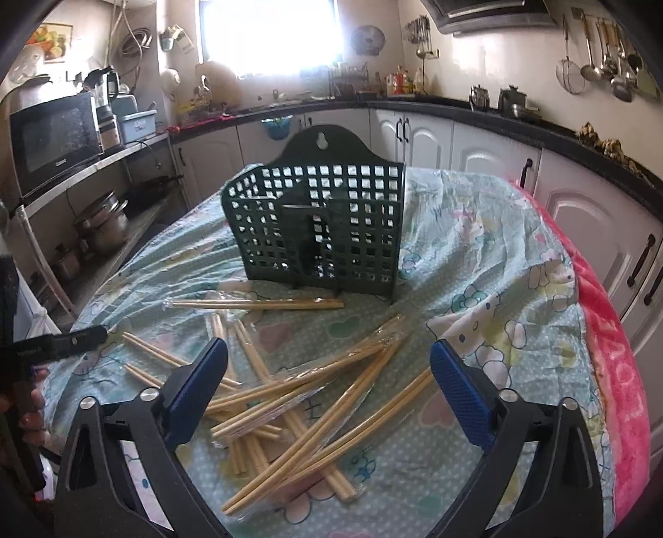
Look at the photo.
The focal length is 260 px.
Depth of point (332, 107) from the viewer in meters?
1.31 metres

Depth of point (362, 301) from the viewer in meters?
0.25 metres

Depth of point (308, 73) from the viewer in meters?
1.54 metres

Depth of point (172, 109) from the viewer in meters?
1.34 metres

